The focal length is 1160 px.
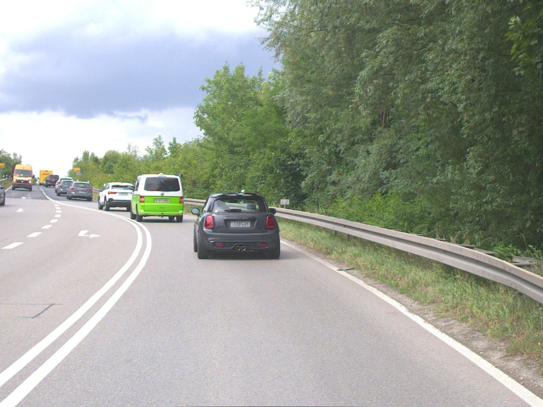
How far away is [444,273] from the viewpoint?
17.2 meters

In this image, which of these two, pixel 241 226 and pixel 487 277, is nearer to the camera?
pixel 487 277

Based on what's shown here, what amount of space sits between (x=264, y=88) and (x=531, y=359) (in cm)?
5191

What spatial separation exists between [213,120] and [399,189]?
84.3ft

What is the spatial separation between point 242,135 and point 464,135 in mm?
35893

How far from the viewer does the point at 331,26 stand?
83.2 ft

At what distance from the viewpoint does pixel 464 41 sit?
2088 centimetres

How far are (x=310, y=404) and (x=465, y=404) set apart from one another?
3.57 feet

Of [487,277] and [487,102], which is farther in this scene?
[487,102]

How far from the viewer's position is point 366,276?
20053mm

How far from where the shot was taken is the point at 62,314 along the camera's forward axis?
13.9 meters

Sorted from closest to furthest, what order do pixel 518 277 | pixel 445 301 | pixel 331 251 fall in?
pixel 518 277
pixel 445 301
pixel 331 251

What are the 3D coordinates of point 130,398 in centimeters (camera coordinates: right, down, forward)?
(-101, 139, 838)

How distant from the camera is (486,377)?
932cm

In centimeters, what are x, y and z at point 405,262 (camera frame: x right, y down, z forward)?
(227, 99, 1974)

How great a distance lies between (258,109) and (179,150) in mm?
17953

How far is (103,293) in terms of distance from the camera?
1671 cm

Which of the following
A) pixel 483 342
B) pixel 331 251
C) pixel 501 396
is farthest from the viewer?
pixel 331 251

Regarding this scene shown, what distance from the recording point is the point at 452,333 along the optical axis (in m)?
12.3

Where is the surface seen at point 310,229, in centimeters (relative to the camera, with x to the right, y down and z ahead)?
(117, 79, 3535)

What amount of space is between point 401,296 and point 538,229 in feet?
17.6

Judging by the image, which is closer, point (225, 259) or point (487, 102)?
point (487, 102)

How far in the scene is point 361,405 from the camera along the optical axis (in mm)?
8176
